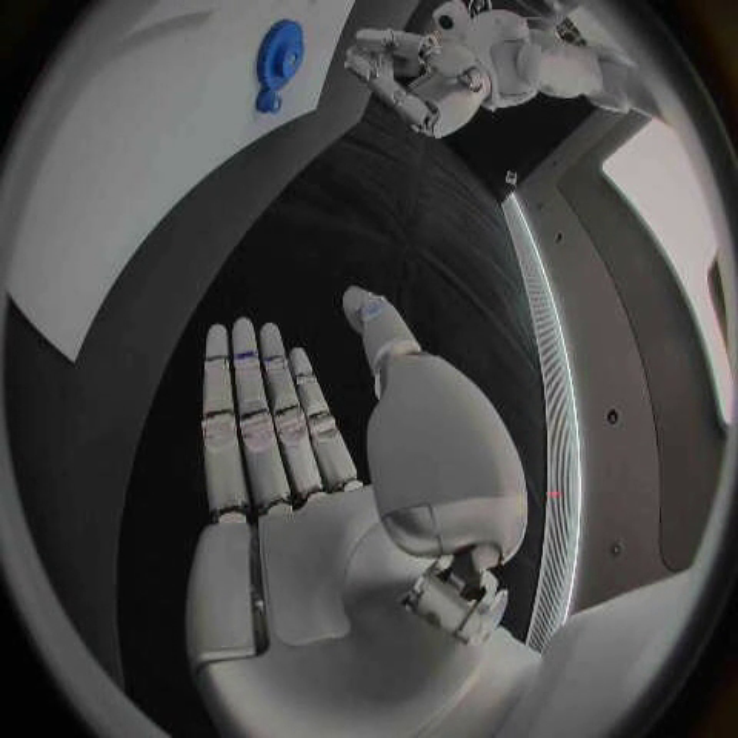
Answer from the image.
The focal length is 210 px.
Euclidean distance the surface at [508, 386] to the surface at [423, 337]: 28 inches
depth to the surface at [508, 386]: 43 inches
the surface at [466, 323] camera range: 40 inches
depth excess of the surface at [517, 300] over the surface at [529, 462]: 20 inches
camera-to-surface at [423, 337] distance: 33 inches
